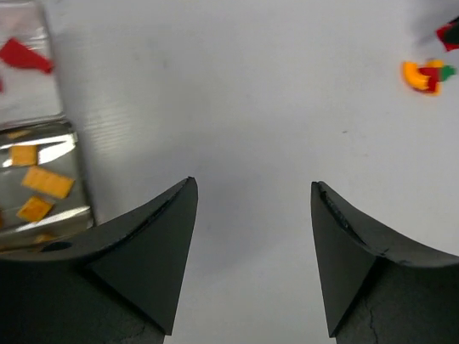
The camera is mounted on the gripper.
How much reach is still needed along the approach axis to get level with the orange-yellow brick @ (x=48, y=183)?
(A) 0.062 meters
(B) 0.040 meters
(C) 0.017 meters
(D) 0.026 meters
(A)
